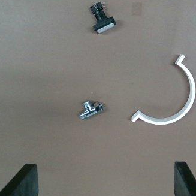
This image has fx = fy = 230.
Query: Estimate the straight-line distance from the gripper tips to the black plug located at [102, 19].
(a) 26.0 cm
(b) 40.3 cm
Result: b
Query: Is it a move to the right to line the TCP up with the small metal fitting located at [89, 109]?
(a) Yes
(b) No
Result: b
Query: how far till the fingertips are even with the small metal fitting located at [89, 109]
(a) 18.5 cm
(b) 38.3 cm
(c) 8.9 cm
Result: b
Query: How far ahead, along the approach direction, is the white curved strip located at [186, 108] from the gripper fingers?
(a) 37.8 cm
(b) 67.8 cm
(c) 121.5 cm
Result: a
